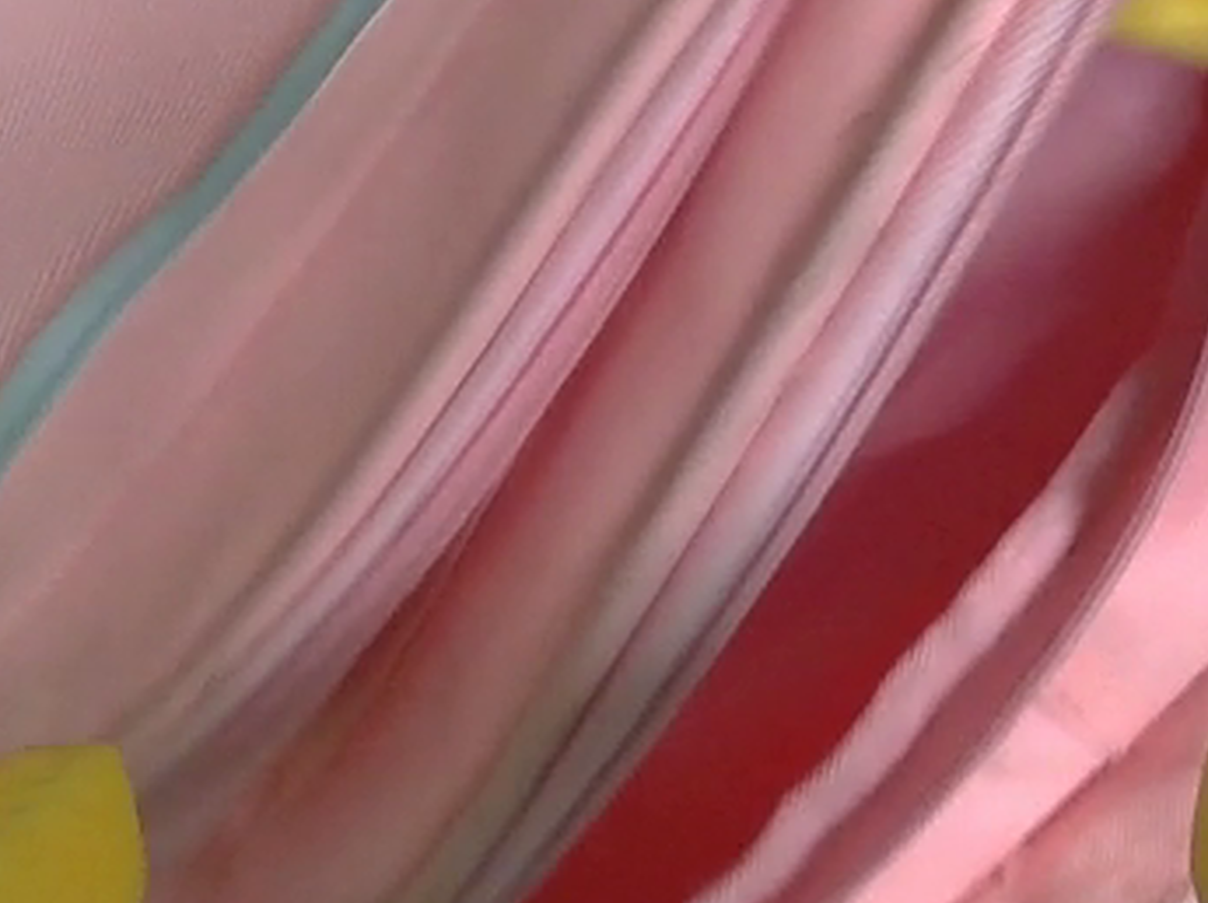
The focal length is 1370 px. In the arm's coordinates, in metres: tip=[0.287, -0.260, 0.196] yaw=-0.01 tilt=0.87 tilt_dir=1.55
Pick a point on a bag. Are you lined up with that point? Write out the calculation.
Bag: at (71, 131)
Where the gripper would land if lowered vertically: (658, 848)
Error right in the picture ≈ -0.083 m
Error up in the picture ≈ 0.096 m
Picture right, in the arm's axes = (cos(yaw), sin(yaw)) = (cos(-0.01), sin(-0.01)) = (1.000, -0.010)
Picture up, in the arm's axes = (-sin(yaw), cos(yaw)) = (0.010, 1.000)
Move = error right × picture right + error up × picture up = -0.083 × (1.000, -0.010) + 0.096 × (0.010, 1.000) = (-0.082, 0.097) m
New position = tip + move = (0.287, -0.260) + (-0.082, 0.097) = (0.205, -0.163) m
Length of the move = √((-0.082)² + 0.097²) = 0.127 m
Lined up (within 0.02 m)? 0.127 ≥ 0.02, so no
